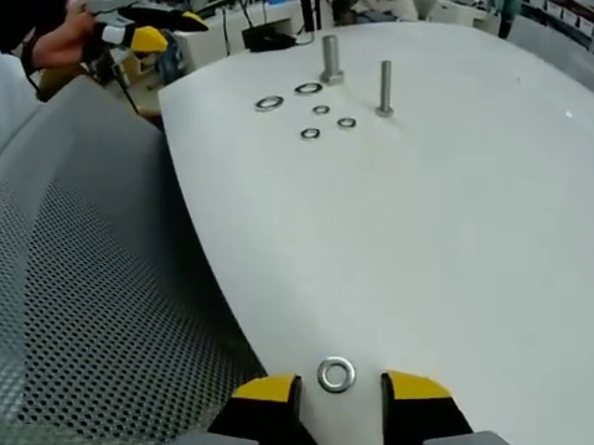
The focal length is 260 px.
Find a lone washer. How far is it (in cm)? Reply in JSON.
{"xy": [335, 376], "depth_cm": 12.8}
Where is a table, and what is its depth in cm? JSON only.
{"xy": [515, 231], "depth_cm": 15.8}
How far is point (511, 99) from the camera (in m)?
0.266
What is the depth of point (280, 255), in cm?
16.6
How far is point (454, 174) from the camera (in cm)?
18.9
